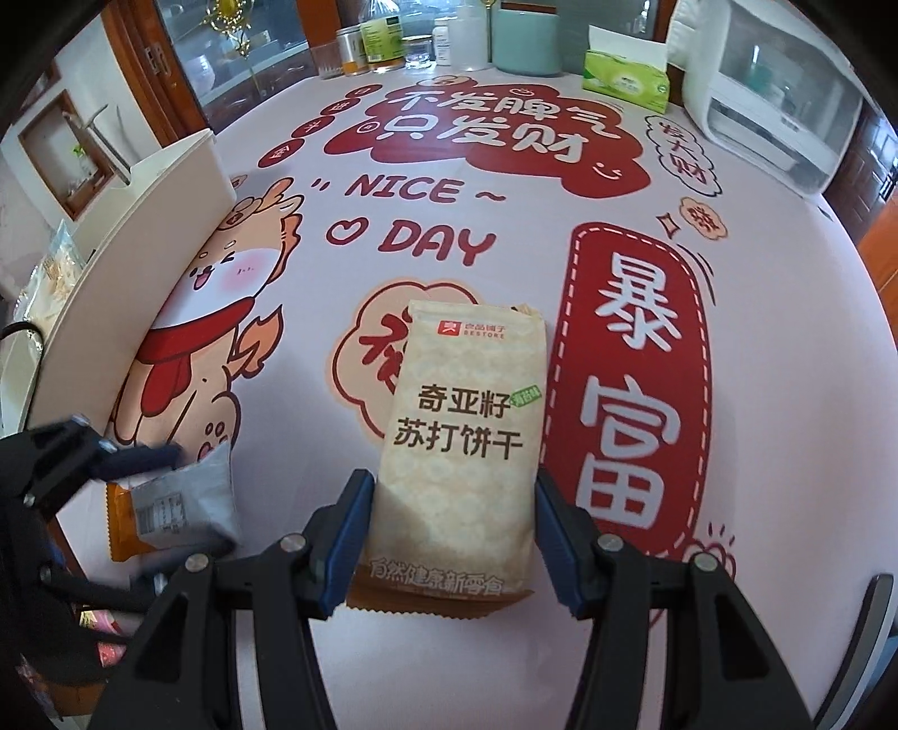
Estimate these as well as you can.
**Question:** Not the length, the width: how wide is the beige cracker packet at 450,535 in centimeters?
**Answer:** That'd be about 5.3 cm.

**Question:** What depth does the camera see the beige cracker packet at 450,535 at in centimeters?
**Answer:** Roughly 10.2 cm.

